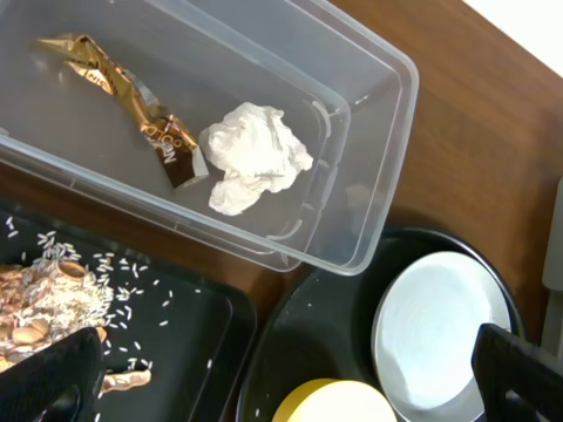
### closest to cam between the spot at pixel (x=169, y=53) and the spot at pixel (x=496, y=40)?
the spot at pixel (x=169, y=53)

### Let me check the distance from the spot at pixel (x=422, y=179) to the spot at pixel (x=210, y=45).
10.7 inches

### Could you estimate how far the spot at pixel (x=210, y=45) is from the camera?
14.0 inches

